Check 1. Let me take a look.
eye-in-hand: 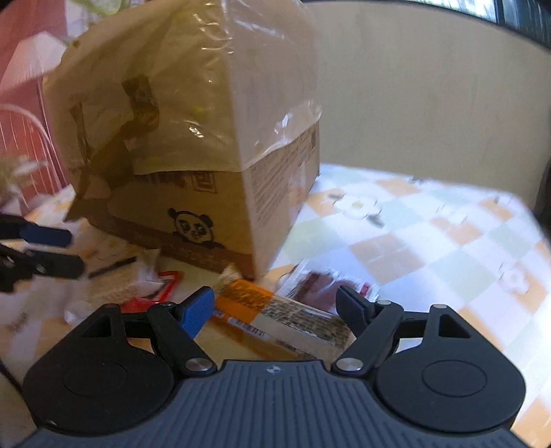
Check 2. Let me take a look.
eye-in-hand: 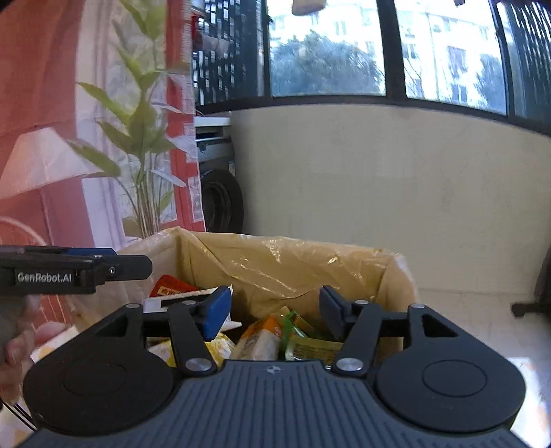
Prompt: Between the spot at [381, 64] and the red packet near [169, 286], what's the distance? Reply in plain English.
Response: Somewhere around 143 cm.

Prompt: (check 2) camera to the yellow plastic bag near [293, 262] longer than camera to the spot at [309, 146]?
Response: no

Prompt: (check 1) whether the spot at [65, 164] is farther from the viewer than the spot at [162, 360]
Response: yes

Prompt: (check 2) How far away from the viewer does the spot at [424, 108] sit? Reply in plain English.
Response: Somewhere near 99 cm.

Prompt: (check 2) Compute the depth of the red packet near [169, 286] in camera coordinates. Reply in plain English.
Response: I'd say 30 cm.

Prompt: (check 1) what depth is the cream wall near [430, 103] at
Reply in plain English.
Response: About 91 cm.

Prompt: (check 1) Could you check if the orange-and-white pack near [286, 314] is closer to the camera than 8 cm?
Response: no

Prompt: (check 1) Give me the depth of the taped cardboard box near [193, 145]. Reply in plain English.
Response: The depth is 14 cm.

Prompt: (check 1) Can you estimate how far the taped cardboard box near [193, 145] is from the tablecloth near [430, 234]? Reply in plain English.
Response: Straight line: 24 cm.

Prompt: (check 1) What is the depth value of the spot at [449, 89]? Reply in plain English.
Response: It's 84 cm away.

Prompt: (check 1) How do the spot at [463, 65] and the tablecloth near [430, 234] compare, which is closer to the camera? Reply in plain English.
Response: It's the tablecloth near [430, 234].

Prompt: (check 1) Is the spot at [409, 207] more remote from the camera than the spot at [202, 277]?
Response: yes

